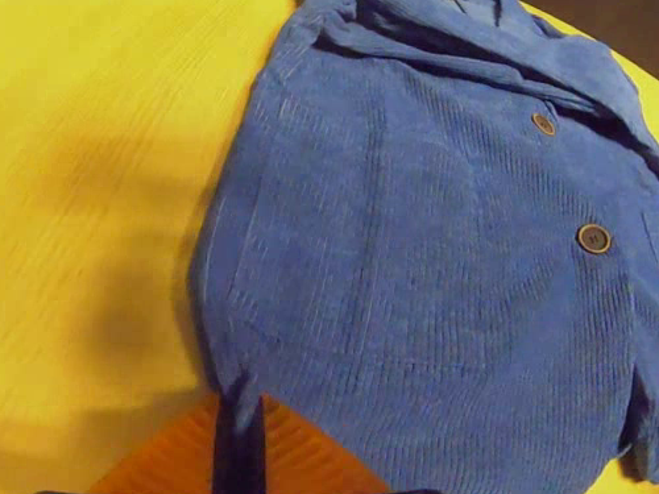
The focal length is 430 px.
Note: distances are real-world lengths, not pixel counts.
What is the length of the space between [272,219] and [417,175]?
79 mm

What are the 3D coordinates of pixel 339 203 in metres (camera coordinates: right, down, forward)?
(0.005, -0.022, 0.185)

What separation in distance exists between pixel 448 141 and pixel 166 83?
165 mm

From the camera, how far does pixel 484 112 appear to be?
0.24 meters

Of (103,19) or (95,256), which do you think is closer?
(95,256)

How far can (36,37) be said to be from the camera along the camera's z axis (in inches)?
8.63

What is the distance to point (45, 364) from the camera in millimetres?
127

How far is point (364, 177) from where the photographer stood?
0.20 meters

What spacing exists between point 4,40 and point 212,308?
295mm

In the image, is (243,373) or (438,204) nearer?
(243,373)

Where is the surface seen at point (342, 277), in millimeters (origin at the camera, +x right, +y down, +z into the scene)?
(5, 13, 166)

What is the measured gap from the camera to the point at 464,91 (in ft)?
0.84

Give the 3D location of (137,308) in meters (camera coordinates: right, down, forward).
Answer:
(-0.073, 0.027, 0.148)

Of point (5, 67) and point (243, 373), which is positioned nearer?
point (243, 373)

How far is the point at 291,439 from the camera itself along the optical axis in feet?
0.34

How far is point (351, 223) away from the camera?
0.18m

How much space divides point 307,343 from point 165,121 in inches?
5.78

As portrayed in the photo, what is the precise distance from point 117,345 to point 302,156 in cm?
12.6

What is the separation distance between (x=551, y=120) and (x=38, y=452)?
364mm

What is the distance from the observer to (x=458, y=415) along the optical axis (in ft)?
0.47

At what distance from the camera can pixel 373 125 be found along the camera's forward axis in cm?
21.7
